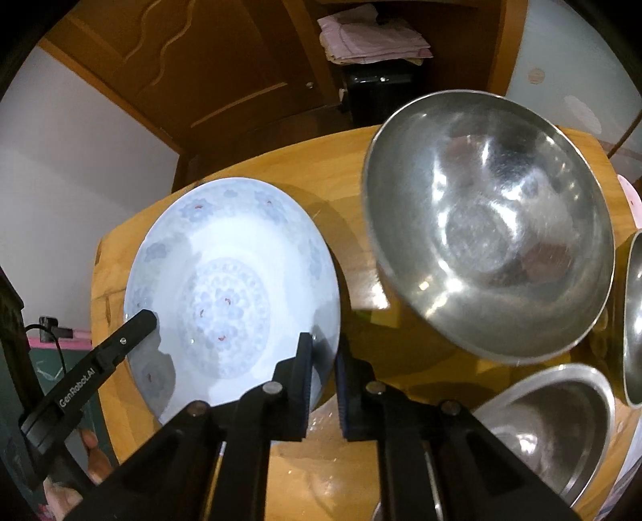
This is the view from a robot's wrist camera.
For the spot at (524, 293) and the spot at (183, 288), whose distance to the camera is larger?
the spot at (183, 288)
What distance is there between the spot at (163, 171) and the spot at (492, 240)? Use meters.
1.401 metres
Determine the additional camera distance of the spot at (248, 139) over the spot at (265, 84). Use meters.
0.253 metres
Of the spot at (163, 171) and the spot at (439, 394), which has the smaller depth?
the spot at (439, 394)
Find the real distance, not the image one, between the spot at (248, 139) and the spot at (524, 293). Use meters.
1.324 metres
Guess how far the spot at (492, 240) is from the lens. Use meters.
0.099 metres
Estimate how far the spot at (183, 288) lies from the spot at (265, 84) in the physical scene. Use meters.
1.113 metres
